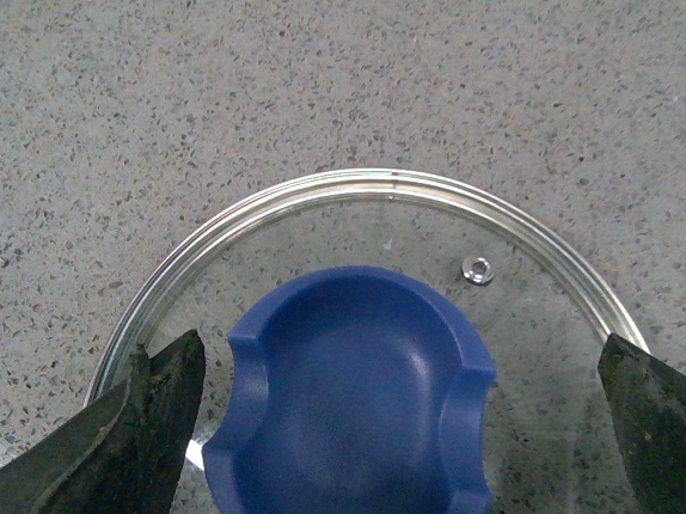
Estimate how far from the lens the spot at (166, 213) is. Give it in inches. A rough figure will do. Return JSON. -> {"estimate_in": 7}
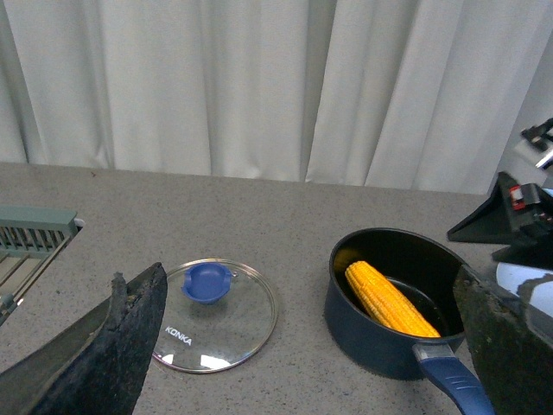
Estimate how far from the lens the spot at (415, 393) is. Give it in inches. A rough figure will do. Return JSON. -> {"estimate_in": 14}
